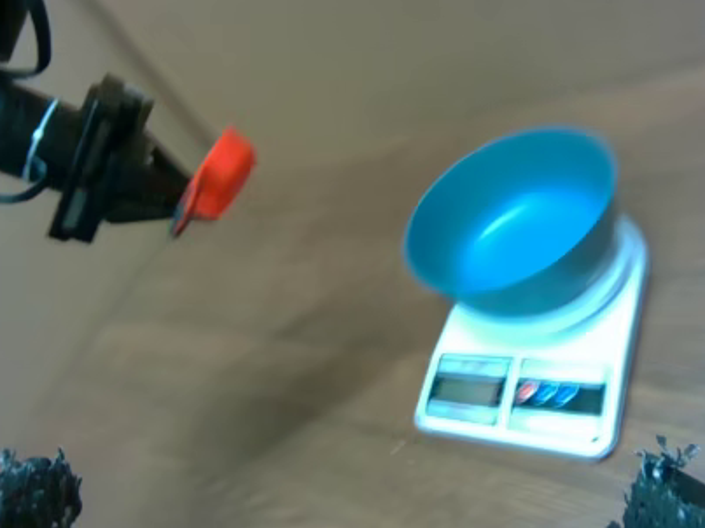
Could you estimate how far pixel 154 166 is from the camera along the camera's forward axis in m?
0.372

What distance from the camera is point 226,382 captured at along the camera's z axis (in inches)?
26.17

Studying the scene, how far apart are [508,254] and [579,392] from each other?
138 millimetres

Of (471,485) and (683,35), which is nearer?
(471,485)

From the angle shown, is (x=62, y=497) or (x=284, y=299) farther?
(x=284, y=299)

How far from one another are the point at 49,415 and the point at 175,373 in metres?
0.288

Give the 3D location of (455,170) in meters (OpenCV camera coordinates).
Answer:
(0.090, -0.081, 0.498)

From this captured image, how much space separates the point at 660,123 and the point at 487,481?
1.237 feet

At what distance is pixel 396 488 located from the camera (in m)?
0.440

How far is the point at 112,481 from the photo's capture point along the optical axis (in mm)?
665

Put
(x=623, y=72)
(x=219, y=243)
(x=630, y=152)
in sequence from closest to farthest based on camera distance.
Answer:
(x=630, y=152) < (x=623, y=72) < (x=219, y=243)

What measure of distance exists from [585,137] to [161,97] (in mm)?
806

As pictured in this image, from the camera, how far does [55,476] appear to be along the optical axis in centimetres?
8.7

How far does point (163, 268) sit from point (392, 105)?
1.609 feet

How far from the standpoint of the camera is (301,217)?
829 millimetres

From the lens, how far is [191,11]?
84.9 centimetres

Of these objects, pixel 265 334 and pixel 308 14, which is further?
pixel 308 14

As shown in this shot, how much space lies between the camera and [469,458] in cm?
42.1

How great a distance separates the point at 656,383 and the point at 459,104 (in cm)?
47.9

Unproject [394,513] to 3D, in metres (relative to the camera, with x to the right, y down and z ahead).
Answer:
(0.032, 0.191, 0.427)

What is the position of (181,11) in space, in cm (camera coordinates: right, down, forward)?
(-25.6, -37.7, 85.9)

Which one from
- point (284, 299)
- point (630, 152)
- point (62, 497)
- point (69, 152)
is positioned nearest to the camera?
point (62, 497)

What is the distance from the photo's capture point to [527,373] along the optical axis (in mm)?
418
